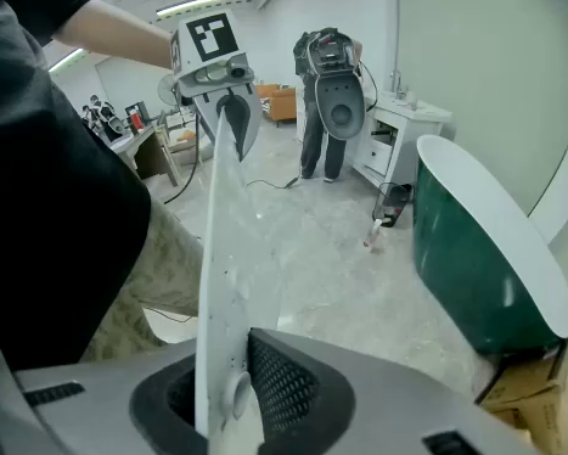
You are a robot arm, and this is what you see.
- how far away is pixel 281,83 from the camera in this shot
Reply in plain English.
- Pixel 281,83 appears at a camera distance of 10.9 feet.
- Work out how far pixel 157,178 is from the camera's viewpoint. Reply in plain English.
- Pixel 157,178 has a depth from the camera of 6.7 feet.
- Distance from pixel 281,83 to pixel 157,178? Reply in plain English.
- The actual distance between pixel 157,178 and pixel 281,83 is close to 10.2 feet.
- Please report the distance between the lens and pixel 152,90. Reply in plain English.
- The distance from the camera to pixel 152,90 is 9.5 feet.
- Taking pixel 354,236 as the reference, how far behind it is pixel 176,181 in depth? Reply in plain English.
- The depth gap between pixel 354,236 and the farther pixel 176,181 is 1.6 feet.
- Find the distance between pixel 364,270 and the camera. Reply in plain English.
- In this image, the depth of pixel 364,270 is roughly 3.9 feet.
